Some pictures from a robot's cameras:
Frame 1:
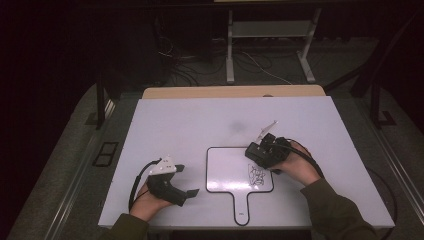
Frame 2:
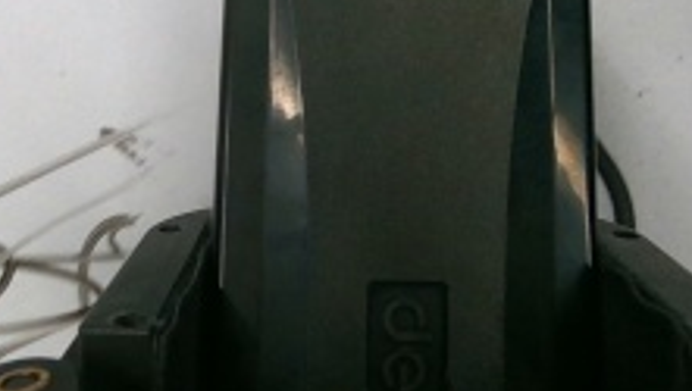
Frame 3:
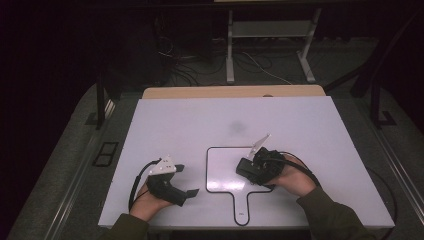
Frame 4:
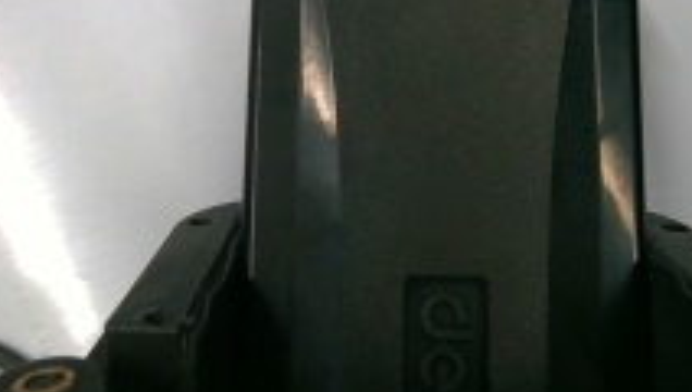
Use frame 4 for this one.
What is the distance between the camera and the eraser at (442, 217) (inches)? 2.9
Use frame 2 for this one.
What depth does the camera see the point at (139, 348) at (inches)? 2.4
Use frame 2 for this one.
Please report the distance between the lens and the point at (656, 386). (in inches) 2.6
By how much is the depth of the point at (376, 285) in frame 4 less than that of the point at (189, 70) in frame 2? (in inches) 1.7
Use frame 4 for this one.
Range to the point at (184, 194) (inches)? 4.5
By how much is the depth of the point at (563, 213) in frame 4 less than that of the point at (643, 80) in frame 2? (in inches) 2.2
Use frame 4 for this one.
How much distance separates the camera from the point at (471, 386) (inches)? 2.8
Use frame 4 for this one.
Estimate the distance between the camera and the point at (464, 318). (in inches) 2.8
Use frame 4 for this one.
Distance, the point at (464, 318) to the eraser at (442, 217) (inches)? 0.4
